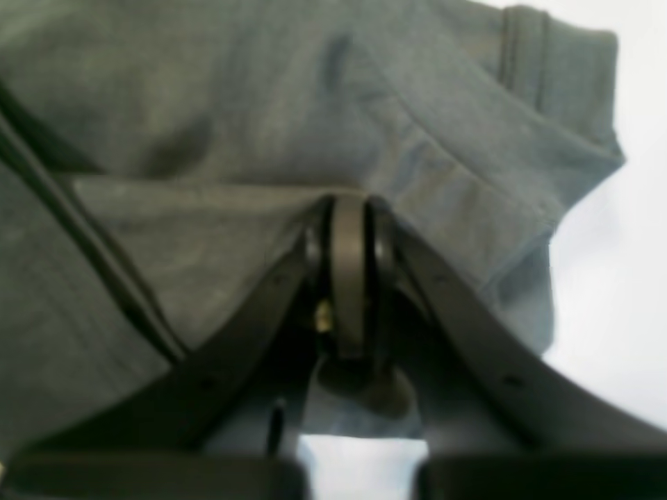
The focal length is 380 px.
What distance is point (482, 333) from the camera at?
(A) 0.067 m
(B) 0.033 m
Answer: (A)
Estimate depth: point (142, 405).
(A) 0.098 m
(B) 0.029 m
(C) 0.054 m
Answer: (C)
what is distance of point (595, 426) to the camera
(A) 0.018 m
(B) 0.048 m
(C) 0.029 m
Answer: (B)
